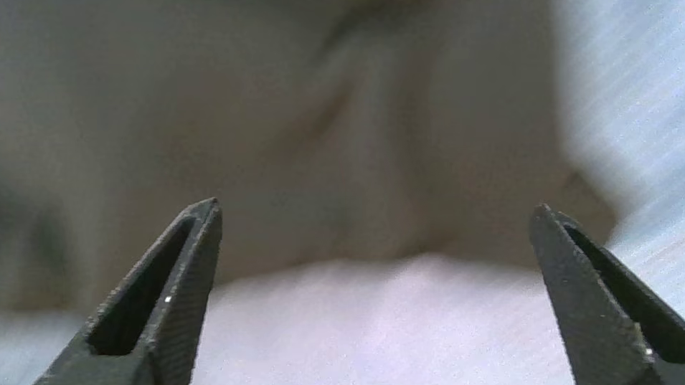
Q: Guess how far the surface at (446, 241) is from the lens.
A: 9.0in
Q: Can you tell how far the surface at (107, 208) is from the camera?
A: 9.2in
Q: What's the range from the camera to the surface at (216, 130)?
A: 9.0in
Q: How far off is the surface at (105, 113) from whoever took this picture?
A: 9.0in
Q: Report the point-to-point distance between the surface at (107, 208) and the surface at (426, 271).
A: 6.5in
